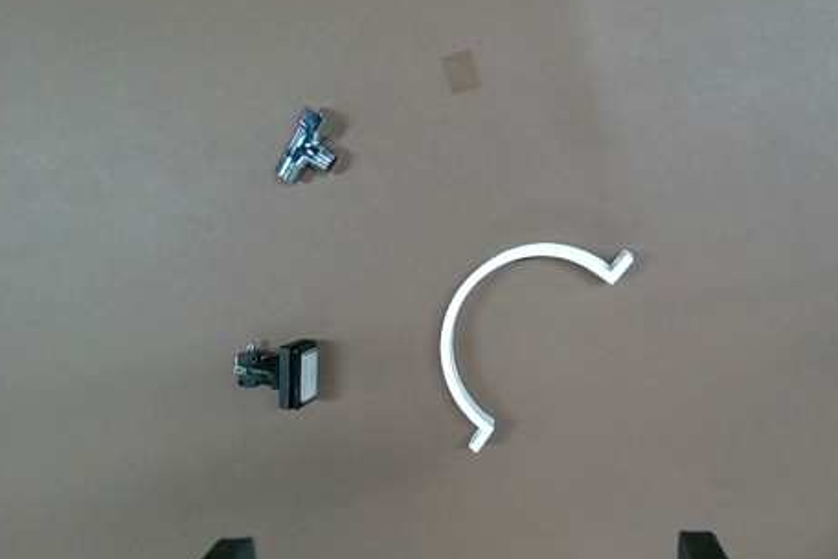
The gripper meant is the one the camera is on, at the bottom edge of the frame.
**Question:** How would the gripper need to translate, in its own coordinates, for its tips to touch the white curved strip at <557, 252>? Reply in plain English.
**Answer:** Roughly 4.1 centimeters to the right, 4.9 centimeters up and 39.5 centimeters forward.

